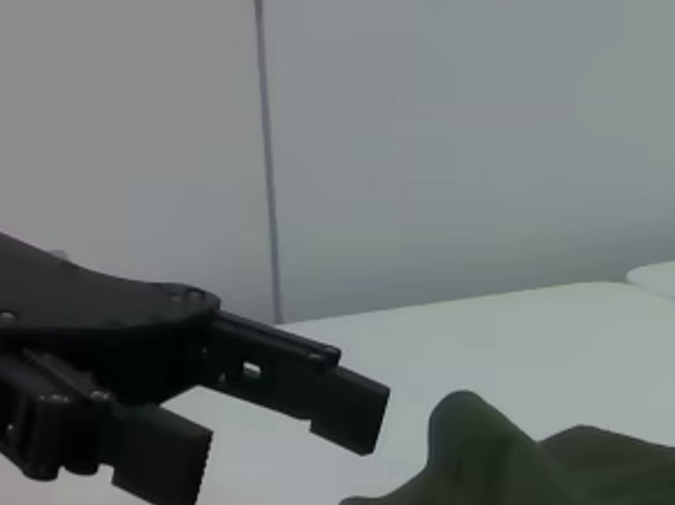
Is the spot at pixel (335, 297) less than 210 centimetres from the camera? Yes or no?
Yes.
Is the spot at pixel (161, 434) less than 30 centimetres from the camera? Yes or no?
No.
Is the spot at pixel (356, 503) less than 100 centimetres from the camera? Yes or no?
Yes.
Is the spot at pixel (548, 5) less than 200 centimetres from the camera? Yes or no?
Yes.
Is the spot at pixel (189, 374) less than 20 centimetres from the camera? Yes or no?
No.
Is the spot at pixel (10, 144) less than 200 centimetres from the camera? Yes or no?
Yes.
